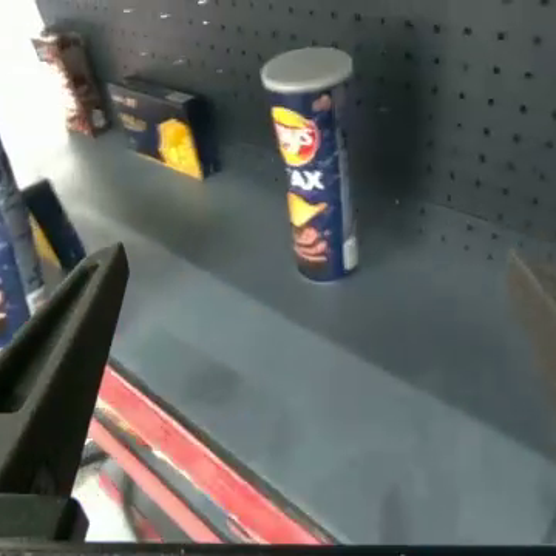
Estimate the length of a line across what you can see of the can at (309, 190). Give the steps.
Real size ~ 20.2 cm
Opposite edges: (306, 48), (312, 278)
Size in the image = sqrt((312 - 306)**2 + (278 - 48)**2) = 230 px
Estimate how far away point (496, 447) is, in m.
0.351
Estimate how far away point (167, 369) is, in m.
0.446
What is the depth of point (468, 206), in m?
0.493
